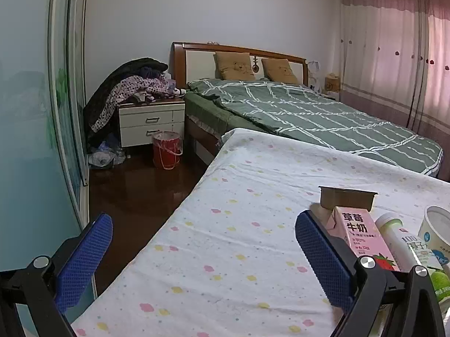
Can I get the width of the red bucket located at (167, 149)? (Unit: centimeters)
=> My estimate is 24.2 cm.
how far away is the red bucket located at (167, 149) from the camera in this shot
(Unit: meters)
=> Looks like 1.846 m.
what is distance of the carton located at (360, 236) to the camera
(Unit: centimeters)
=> Roughly 17.4 cm.
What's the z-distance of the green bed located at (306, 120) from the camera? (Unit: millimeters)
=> Looks like 1445 mm.
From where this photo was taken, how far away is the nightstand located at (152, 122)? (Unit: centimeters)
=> It's roughly 193.5 cm from the lens.
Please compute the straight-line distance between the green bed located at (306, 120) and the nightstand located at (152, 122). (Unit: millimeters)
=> ~1261 mm
